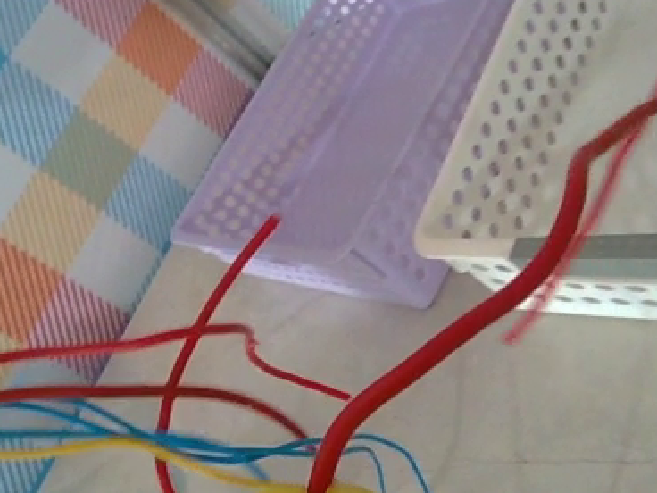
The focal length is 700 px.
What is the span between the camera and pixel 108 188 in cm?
82.0

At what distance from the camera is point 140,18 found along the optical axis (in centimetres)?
86.0

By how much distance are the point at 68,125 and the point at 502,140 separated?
568 mm

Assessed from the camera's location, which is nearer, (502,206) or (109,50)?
(502,206)

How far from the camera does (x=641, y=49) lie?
1.429 feet

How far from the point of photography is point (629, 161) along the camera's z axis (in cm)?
39.3

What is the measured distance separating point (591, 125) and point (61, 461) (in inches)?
23.00

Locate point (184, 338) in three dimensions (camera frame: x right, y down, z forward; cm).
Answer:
(-13.4, 8.6, 64.6)

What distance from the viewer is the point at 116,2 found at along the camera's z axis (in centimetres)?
84.2

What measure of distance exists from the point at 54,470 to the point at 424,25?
569 millimetres

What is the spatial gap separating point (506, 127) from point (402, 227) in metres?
0.081

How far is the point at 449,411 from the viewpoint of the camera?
38.8 cm

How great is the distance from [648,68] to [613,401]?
0.209m

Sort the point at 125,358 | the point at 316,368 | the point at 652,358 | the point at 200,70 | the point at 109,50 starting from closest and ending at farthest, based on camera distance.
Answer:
the point at 652,358, the point at 316,368, the point at 125,358, the point at 109,50, the point at 200,70

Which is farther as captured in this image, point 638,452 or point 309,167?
point 309,167

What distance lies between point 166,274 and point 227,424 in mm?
278

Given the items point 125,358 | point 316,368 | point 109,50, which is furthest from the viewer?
point 109,50

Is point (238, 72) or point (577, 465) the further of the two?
point (238, 72)

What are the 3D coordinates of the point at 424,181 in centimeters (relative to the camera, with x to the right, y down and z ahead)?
(5.7, -3.9, 42.2)

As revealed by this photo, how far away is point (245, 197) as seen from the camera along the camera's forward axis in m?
0.625

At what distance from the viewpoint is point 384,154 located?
0.581 m

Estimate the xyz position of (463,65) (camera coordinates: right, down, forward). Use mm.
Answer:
(81, -109, 427)

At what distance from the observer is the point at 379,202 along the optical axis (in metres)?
0.400
